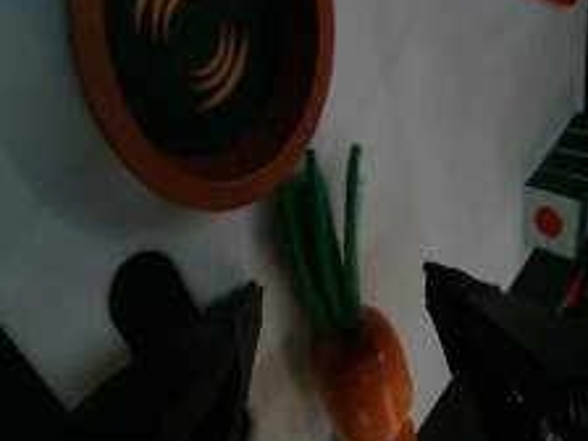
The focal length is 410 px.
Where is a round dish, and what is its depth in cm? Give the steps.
Pixel: (200, 19)
Edge pixels: (74, 48), (332, 48)
Size in the image = 332 - 74 = 258 px
Actual size ≈ 6.3 cm
Depth = focal length · actual size / size in the image = 410 · 6.3 / 258 = 10.0 cm
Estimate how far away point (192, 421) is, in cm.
8.7
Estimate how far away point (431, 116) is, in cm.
20.4
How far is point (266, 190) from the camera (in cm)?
11.4
